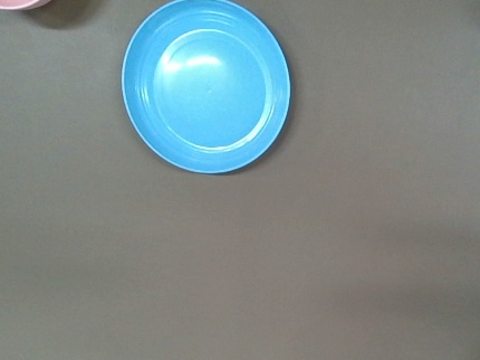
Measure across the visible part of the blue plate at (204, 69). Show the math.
Real span ≈ 19.9 cm
Edges: (122, 84), (289, 84)
Span in pixels = 289 - 122 = 167 px
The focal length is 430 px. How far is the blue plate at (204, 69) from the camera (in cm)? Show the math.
Distance = focal length · real span / span in pixels = 430 · 19.9 / 167 = 51.2 cm
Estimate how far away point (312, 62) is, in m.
0.523
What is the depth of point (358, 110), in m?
0.538
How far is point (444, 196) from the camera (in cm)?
56.8
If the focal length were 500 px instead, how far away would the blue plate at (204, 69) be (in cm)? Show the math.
Distance = focal length · real span / span in pixels = 500 · 19.9 / 167 = 59.6 cm
